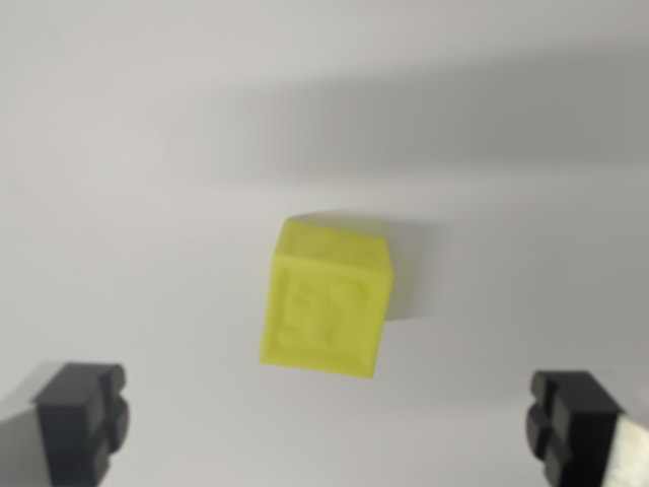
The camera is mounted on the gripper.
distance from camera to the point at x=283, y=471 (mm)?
Roughly 320 millimetres from the viewpoint.
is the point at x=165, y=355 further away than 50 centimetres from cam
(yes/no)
No.
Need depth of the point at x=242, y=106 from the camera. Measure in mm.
That's 255 millimetres.
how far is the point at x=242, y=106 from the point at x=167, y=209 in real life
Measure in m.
Looks like 0.068 metres.
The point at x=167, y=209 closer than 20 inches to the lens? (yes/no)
Yes.
